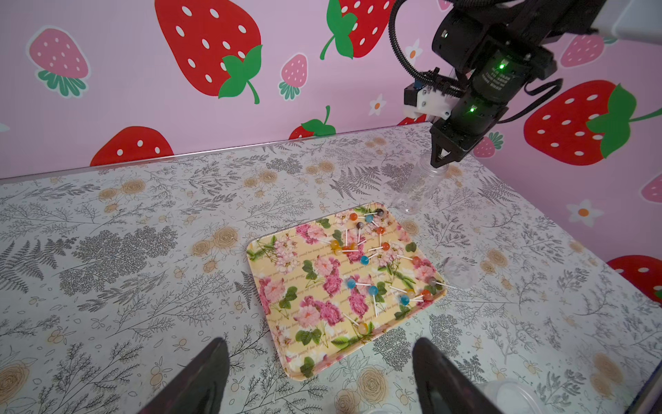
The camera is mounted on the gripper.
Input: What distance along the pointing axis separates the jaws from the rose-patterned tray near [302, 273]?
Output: roughly 23.7 centimetres
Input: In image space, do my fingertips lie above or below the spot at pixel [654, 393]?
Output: above
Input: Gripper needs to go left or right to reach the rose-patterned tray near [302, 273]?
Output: left
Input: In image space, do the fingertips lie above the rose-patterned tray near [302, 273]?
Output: no
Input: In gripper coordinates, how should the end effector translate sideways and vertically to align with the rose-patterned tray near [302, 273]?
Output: 3.4 centimetres to the left, 16.6 centimetres down
